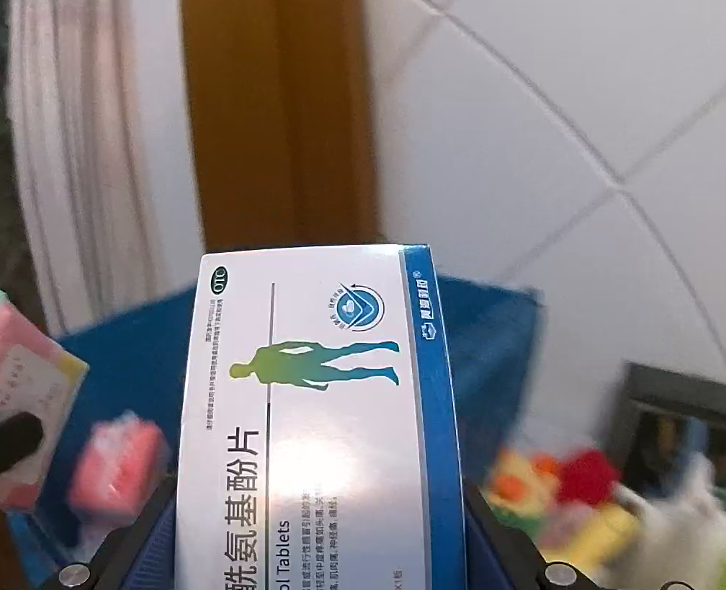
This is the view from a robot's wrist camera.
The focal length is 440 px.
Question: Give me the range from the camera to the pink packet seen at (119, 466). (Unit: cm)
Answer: Approximately 39 centimeters.

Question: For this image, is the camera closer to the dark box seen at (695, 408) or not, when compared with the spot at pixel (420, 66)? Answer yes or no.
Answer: Yes.

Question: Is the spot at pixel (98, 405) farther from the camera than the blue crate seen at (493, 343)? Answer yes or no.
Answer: Yes.

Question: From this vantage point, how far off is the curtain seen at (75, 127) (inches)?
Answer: Approximately 44 inches.

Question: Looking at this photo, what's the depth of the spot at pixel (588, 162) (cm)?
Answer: Approximately 63 centimeters.

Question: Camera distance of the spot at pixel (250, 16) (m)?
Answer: Approximately 0.73 meters.

